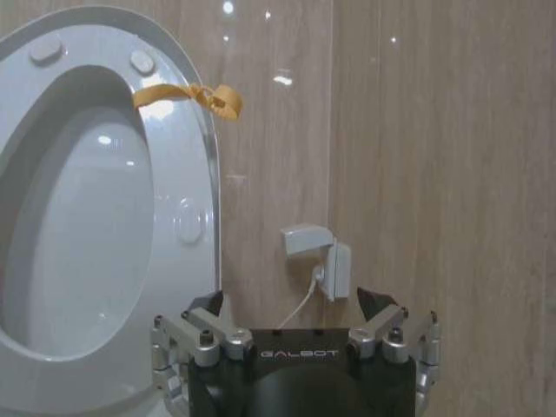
Which of these two is further from the camera: point (155, 40), point (279, 283)? Reply in plain English.
Of point (155, 40) and point (279, 283), the one farther from the camera is point (279, 283).
Work out how far point (134, 75) is from the camera's viewpoint. Reply in plain English.
The range from the camera to point (134, 75) is 41cm.
Check: point (297, 121) nearer than 45cm to camera? True or false?
false
If I'm looking through this camera, how far away is point (144, 72)? Reply in plain English.
Point (144, 72) lies at roughly 41cm from the camera.
I'm checking: point (48, 110) further than 80cm from the camera? True or false?
false
Depth estimate for point (77, 274), please. Reply in plain English.
The camera is separated from point (77, 274) by 39cm.
Kindly provide the distance between point (48, 110) and point (144, 72). Reply in plain English.
Taking depth into account, point (48, 110) and point (144, 72) are 14cm apart.
